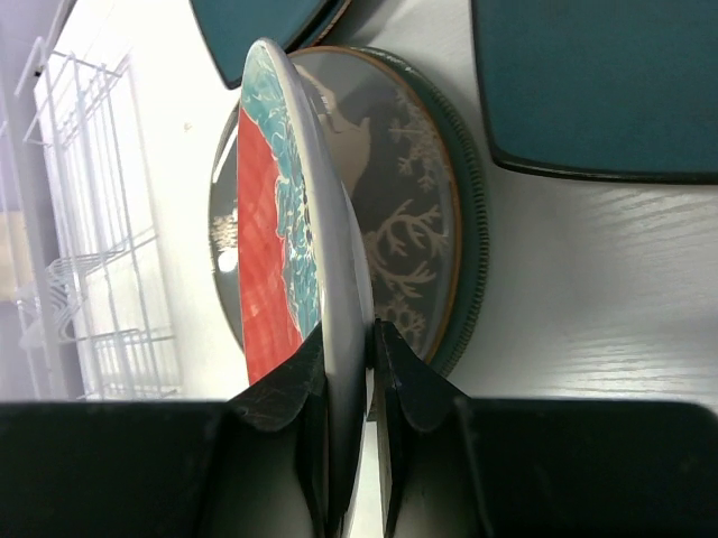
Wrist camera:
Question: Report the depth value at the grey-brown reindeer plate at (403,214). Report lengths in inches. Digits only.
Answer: 8.8

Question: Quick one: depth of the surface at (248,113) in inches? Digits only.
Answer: 8.8

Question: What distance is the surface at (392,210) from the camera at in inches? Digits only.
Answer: 9.0

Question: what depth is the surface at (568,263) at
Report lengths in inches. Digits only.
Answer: 7.4

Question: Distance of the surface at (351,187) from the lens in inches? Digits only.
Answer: 9.8

